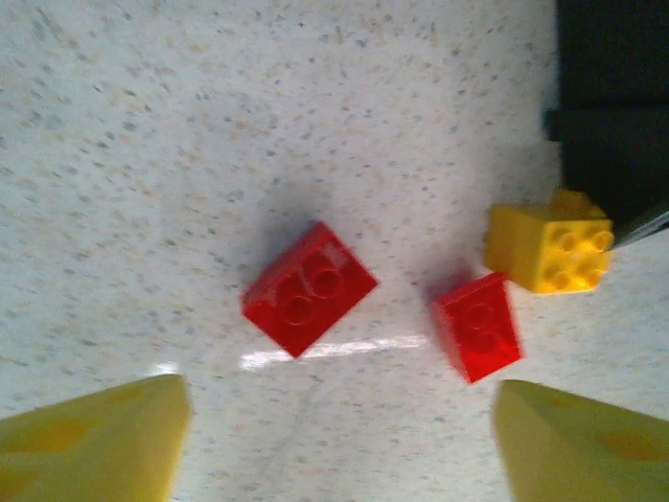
> How far do I need to slide sideways to line up with the yellow brick?
I'd say 3.3 in to the right.
> How far do I need to slide sideways to line up with the black bin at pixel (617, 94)?
I'd say 4.3 in to the right.
> How far is it, along the gripper's heading, from the fingertips to the yellow brick?
About 3.1 in, forward only.
